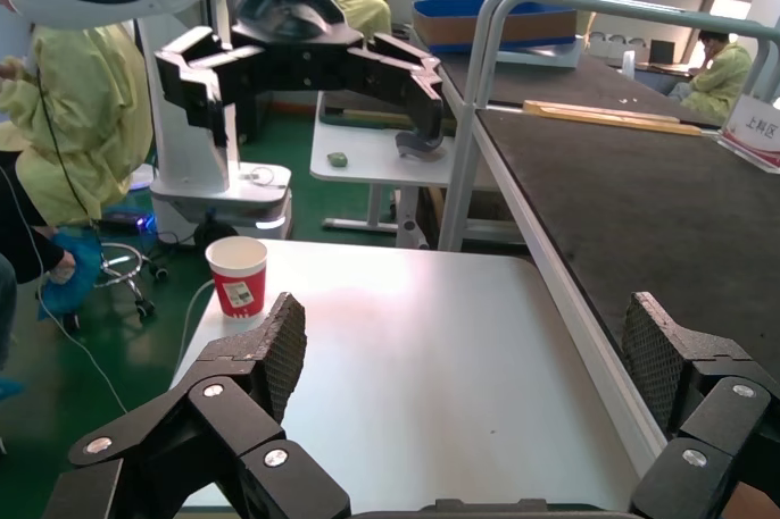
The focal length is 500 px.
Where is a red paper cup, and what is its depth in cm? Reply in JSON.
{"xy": [237, 252], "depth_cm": 72.9}
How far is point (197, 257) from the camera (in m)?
2.260
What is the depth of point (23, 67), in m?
1.332
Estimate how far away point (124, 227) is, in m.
2.356
